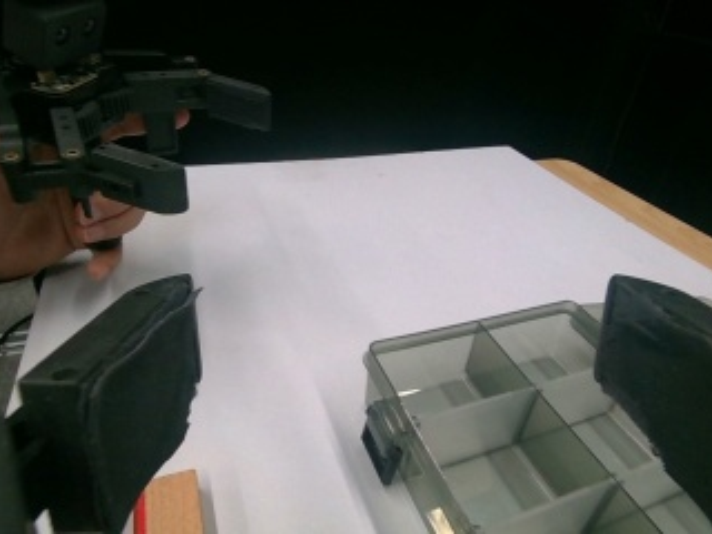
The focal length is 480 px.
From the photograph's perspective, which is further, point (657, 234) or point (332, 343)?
point (657, 234)

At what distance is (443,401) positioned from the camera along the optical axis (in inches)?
10.21

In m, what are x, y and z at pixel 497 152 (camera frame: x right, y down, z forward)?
(0.172, -0.139, 0.588)

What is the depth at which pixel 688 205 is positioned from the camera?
131.4 cm

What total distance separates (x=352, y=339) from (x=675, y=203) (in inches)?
54.61

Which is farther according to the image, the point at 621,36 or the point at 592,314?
the point at 621,36

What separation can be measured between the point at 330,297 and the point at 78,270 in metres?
0.18

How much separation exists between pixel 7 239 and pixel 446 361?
265 mm

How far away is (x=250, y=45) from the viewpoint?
62.3 centimetres

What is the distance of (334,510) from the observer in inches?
8.12

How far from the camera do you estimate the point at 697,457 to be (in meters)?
0.07

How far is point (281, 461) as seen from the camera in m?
0.22

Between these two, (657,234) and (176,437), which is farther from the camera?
(657,234)

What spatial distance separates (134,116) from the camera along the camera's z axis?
28.1cm

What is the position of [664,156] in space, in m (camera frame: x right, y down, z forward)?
(0.841, -0.301, 1.310)

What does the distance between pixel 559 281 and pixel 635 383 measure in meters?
0.30

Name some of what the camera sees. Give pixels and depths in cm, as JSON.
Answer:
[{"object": "box", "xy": [488, 434], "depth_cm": 22.4}, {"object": "block", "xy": [174, 503], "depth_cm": 18.9}]

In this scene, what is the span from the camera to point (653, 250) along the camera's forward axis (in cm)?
41.1
